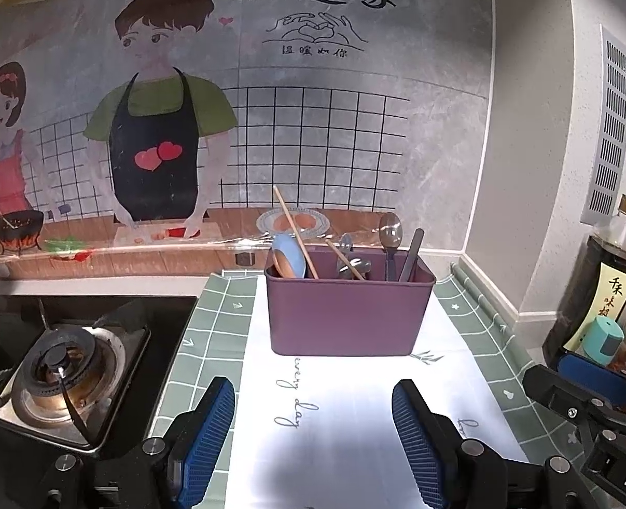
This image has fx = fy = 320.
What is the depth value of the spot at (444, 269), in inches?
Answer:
about 21.8 inches
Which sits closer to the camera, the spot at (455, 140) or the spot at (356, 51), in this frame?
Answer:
the spot at (356, 51)
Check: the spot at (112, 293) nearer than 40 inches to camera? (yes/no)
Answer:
yes
